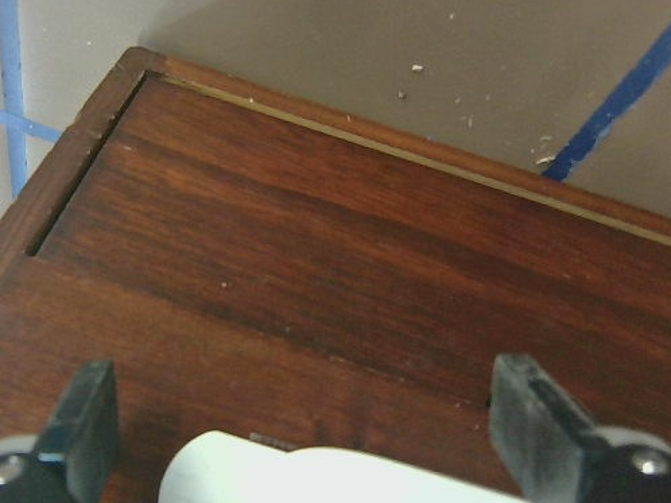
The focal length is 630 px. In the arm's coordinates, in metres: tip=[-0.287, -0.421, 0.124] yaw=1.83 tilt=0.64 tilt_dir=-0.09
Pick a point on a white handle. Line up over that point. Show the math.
White handle: pixel (342, 494)
Spot straight below the gripper: (373, 76)
Error right in the image ≈ 0.015 m, after correcting for the viewing angle (in raw pixels, the point is left of the landing spot)
Error up in the image ≈ -0.033 m
Image right, in the arm's axes = (cos(yaw), sin(yaw)) = (cos(1.83), sin(1.83)) = (-0.256, 0.967)
Image up, in the arm's axes = (-sin(yaw), cos(yaw)) = (-0.967, -0.256)
Move = error right × image right + error up × image up = 0.015 × (-0.256, 0.967) + (-0.033) × (-0.967, -0.256) = (0.028, 0.023) m
New position = tip + move = (-0.287, -0.421) + (0.028, 0.023) = (-0.259, -0.398) m
Distance to move = √(0.028² + 0.023²) = 0.036 m
Already lined up (within 0.02 m)? 0.036 ≥ 0.02, so no
